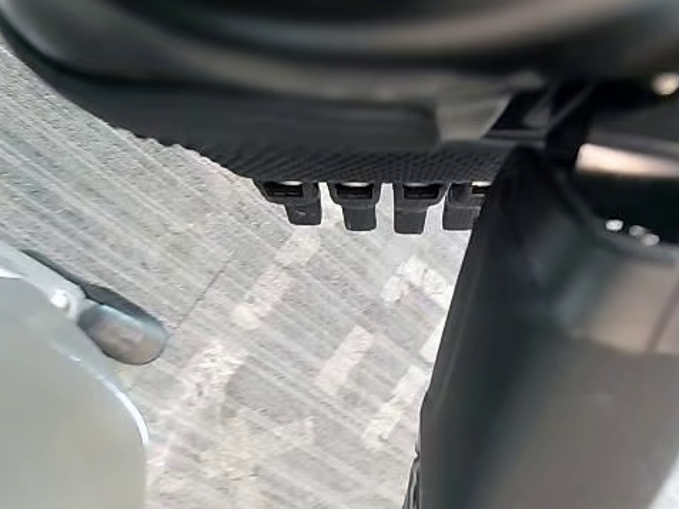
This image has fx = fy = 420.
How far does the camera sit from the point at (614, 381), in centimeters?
~4.2 cm.

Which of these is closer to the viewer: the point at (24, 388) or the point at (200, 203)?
The point at (24, 388).

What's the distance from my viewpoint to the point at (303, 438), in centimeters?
~61.0 cm.

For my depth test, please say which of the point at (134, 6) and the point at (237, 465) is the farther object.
The point at (237, 465).

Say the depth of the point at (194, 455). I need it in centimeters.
~56.6 cm.

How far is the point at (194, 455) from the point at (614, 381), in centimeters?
~62.5 cm.

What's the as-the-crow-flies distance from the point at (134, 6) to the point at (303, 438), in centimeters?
~63.8 cm.

